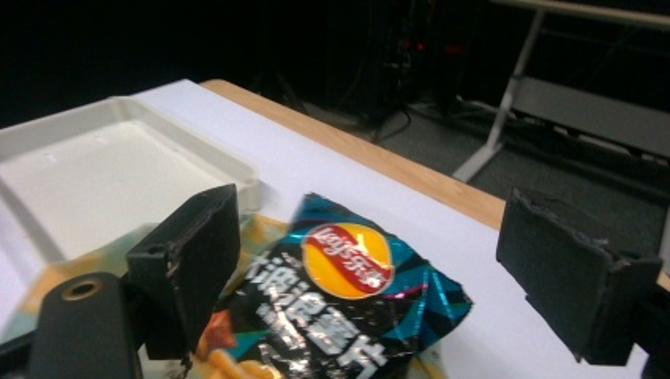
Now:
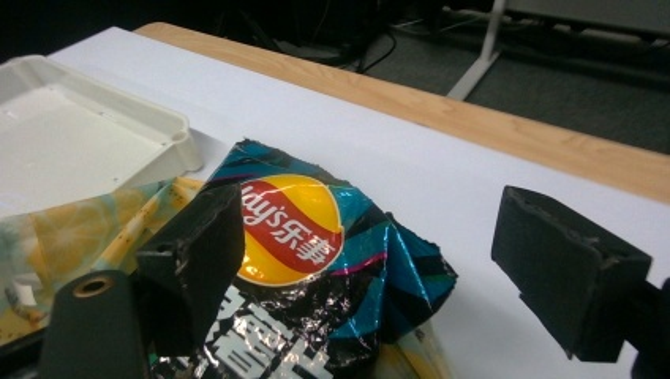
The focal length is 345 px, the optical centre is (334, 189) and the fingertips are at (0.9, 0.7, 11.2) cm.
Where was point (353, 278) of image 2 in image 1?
[398, 300]
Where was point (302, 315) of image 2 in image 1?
[364, 319]
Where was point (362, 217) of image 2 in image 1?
[407, 260]
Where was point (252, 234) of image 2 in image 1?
[330, 261]
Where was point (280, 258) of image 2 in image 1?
[348, 280]
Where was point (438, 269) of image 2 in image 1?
[459, 298]
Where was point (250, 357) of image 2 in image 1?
[330, 340]
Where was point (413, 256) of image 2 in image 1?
[443, 289]
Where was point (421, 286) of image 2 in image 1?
[447, 308]
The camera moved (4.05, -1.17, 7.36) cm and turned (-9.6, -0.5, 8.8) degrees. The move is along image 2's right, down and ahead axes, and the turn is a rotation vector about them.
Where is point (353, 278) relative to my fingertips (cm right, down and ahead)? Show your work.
Match in image 1: (398, 300)
Lens distortion: small
With the camera's turn undone = (398, 300) rotated by (9.6, 0.5, -8.8) degrees = (410, 229)
Parallax in x = 410 − 353 = 57 px
Pixels from centre = 410 − 334 = 76 px
Depth = (focal length × move right − pixels from centre × move ahead) / parallax = (345 × 4.05 − 76 × 7.36) / 57 = (1397.25 − 559.36) / 57 = 837.89 / 57 = 14.7 cm
Right of the camera = (x − centre x) × depth / focal length = (353 − 334) × 14.7 / 345 = 0.8 cm
Down from the camera = (y − centre y) × depth / focal length = (278 − 189) × 14.7 / 345 = 3.8 cm
From the fingertips = (right, down, depth) − fingertips = (0.8, 3.8, 14.7) − (0.9, 0.7, 11.2) = (-0.1, 3.1, 3.5) cm
Between the fingers? no
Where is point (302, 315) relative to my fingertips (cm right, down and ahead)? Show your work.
Match in image 1: (364, 319)
Lens distortion: small
With the camera's turn undone = (364, 319) rotated by (9.6, 0.5, -8.8) degrees = (380, 251)
Parallax in x = 380 − 302 = 78 px
Pixels from centre = 380 − 334 = 46 px
Depth = (focal length × move right − pixels from centre × move ahead) / parallax = (345 × 4.05 − 46 × 7.36) / 78 = (1397.25 − 338.56) / 78 = 1058.69 / 78 = 13.6 cm
Right of the camera = (x − centre x) × depth / focal length = (302 − 334) × 13.6 / 345 = -1.3 cm
Down from the camera = (y − centre y) × depth / focal length = (315 − 189) × 13.6 / 345 = 5.0 cm
From the fingertips = (right, down, depth) − fingertips = (-1.3, 5.0, 13.6) − (0.9, 0.7, 11.2) = (-2.2, 4.3, 2.4) cm
Between the fingers? no
